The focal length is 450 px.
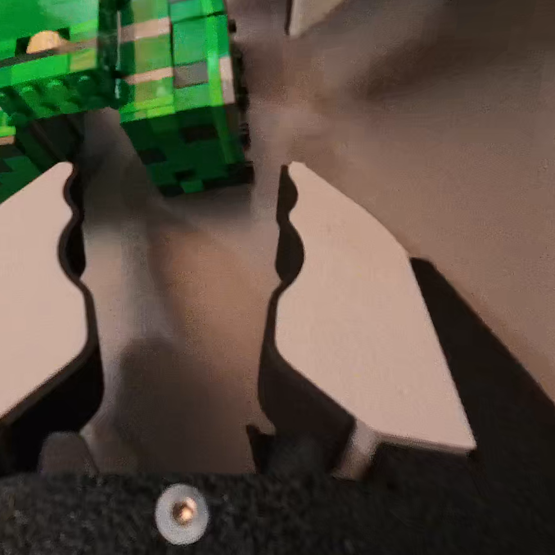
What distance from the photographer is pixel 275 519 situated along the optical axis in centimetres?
5.5

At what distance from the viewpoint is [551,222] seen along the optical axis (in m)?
0.156

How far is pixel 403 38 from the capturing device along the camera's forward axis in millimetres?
173

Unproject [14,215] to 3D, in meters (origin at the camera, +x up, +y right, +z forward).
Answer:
(0.014, -0.059, 0.091)

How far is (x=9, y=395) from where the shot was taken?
0.062 meters

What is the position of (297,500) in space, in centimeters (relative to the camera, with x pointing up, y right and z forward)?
(-2.4, 0.1, 5.7)

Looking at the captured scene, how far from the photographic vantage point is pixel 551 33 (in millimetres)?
171

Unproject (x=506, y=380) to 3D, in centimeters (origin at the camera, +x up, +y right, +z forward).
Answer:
(-1.4, 3.2, 8.1)

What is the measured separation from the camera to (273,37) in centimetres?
17.6

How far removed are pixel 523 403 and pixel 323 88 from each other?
0.422ft

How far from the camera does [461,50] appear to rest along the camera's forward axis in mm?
171

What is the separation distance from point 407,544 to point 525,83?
0.161 meters

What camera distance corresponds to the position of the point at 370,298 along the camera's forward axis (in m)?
0.089

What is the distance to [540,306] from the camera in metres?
0.150
